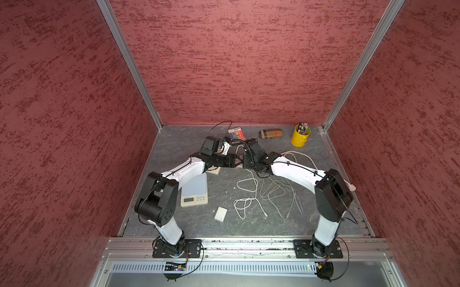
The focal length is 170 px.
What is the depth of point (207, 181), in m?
0.96
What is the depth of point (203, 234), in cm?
79.5
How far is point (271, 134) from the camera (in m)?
1.15
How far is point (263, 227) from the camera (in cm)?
81.8
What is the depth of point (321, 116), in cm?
120.9
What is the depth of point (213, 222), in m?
0.82
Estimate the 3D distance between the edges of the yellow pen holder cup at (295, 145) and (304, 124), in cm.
17.6
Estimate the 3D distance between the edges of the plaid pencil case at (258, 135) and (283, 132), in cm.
17.6
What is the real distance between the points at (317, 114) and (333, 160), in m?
0.33
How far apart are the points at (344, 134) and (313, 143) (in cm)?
18.3
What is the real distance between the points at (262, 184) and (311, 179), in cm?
45.2
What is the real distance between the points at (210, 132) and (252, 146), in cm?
56.4
